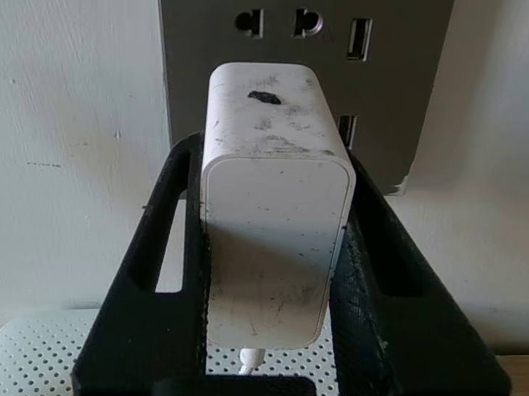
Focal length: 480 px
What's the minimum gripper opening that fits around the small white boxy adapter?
3.0 centimetres

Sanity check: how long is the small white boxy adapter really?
7.2 centimetres

